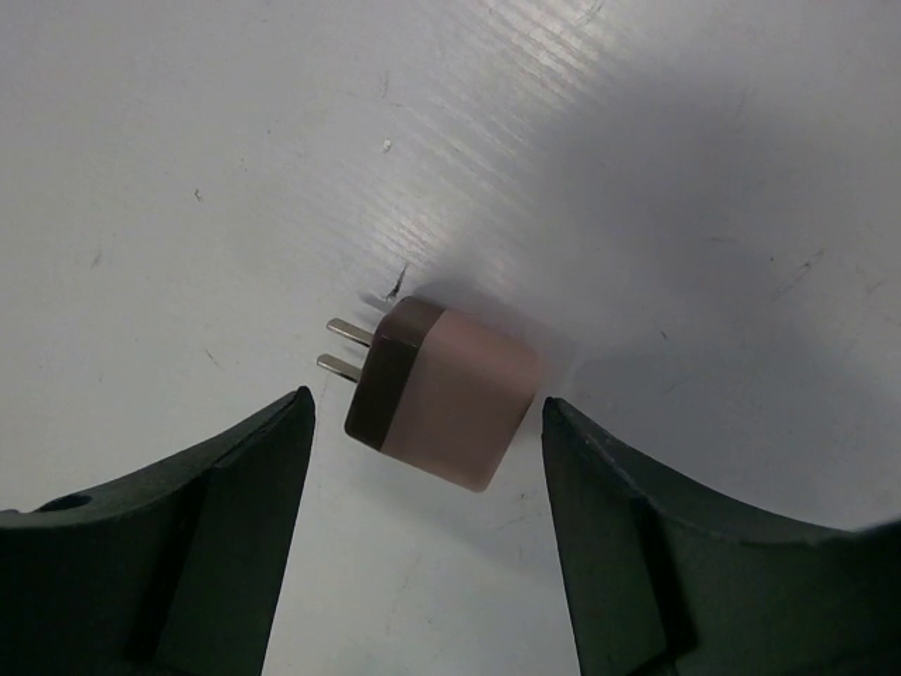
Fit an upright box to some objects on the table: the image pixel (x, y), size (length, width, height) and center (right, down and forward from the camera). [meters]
1. pink power adapter: [445, 395], [0.054, 0.040, 0.026], [-0.006, 0.011, 0.158] m

